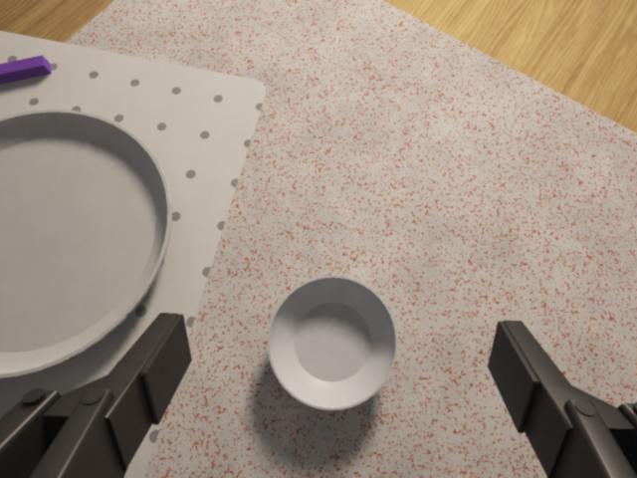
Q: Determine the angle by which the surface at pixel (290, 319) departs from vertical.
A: 46°
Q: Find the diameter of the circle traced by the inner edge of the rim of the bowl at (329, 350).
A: 9.7cm
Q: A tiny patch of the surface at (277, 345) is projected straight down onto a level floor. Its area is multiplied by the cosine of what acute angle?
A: 54°
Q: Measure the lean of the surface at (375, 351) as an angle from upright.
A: 50°
